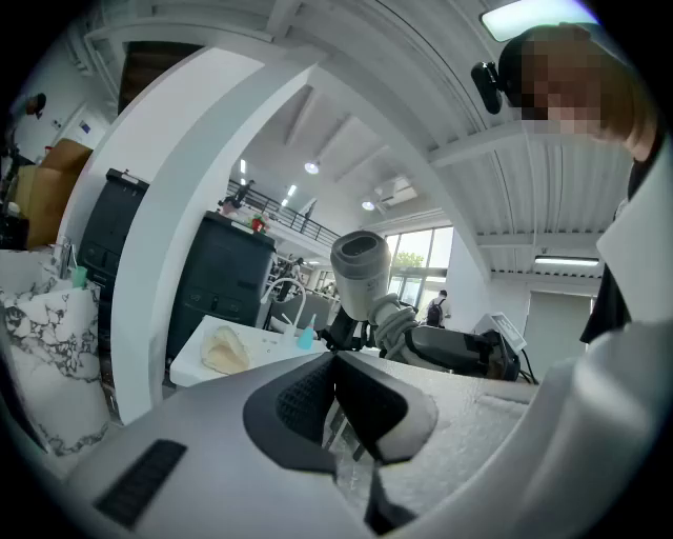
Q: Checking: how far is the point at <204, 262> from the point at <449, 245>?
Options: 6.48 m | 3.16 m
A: 6.48 m
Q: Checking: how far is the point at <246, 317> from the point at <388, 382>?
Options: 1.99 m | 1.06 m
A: 1.06 m
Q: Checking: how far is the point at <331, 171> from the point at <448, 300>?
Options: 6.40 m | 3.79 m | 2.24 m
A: 6.40 m
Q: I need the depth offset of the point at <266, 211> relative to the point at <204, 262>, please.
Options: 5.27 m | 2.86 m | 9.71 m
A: 5.27 m
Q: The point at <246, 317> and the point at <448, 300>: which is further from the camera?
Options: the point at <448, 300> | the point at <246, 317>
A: the point at <448, 300>
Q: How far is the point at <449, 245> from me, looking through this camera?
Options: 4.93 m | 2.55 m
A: 4.93 m
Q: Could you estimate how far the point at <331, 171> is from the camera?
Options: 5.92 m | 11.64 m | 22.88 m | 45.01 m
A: 5.92 m
